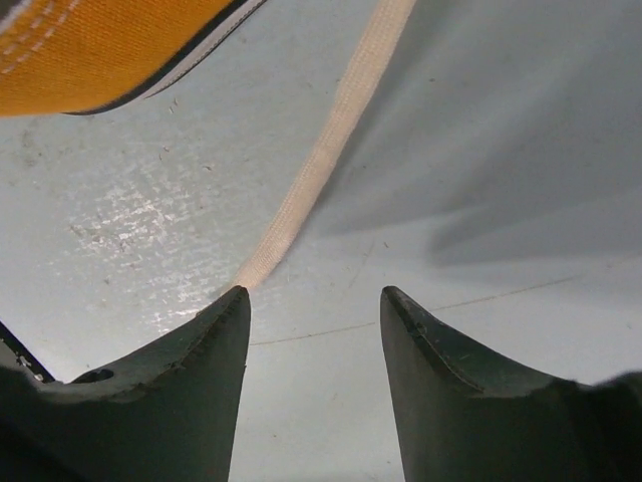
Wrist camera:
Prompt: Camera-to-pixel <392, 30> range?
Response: 119 millimeters

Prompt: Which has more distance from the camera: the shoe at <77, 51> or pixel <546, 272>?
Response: Pixel <546, 272>

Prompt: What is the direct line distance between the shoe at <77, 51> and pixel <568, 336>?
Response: 176 millimeters

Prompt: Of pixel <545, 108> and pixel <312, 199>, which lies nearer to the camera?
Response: Pixel <545, 108>

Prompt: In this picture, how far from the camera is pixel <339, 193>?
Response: 149 millimeters

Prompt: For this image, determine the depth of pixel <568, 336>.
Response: 160 millimeters

